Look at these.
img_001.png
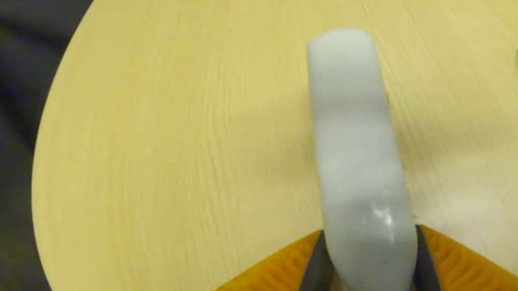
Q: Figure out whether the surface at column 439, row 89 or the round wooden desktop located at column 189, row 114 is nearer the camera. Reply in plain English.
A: Of the round wooden desktop located at column 189, row 114 and the surface at column 439, row 89, the camera is closer to the surface at column 439, row 89.
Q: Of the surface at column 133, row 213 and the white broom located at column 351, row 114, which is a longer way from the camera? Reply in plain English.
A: Of the surface at column 133, row 213 and the white broom located at column 351, row 114, the one with the larger depth is the surface at column 133, row 213.
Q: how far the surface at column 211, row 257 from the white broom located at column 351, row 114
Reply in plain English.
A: The 3D distance between the surface at column 211, row 257 and the white broom located at column 351, row 114 comes to 13.6 cm.
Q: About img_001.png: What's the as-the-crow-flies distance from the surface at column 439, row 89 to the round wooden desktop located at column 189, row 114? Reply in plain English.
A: The direct distance between the surface at column 439, row 89 and the round wooden desktop located at column 189, row 114 works out to 18.3 cm.
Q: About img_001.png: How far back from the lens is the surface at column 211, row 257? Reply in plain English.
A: The surface at column 211, row 257 lies at roughly 18.5 cm from the camera.
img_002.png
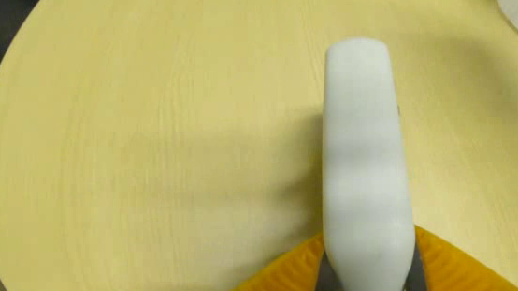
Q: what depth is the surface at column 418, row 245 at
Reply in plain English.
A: From where the picture was taken, the surface at column 418, row 245 is about 12.0 cm away.
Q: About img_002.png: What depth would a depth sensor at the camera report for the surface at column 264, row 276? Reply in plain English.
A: In camera coordinates, the surface at column 264, row 276 has a depth of 11.7 cm.
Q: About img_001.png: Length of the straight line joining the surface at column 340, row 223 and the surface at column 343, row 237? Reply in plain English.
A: distance from the surface at column 340, row 223 to the surface at column 343, row 237 is roughly 0.6 cm
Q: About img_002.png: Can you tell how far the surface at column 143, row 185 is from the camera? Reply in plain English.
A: The camera sees the surface at column 143, row 185 at a depth of 23.2 cm.
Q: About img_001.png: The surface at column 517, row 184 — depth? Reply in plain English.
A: The surface at column 517, row 184 is at a depth of 12.4 cm.
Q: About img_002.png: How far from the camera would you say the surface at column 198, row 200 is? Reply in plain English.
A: By my estimate, the surface at column 198, row 200 is 22.5 cm from the camera.
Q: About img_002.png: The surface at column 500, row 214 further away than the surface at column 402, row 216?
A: yes
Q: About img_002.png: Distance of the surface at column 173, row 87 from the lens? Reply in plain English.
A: Along the camera's viewing axis, the surface at column 173, row 87 is 27.2 cm out.
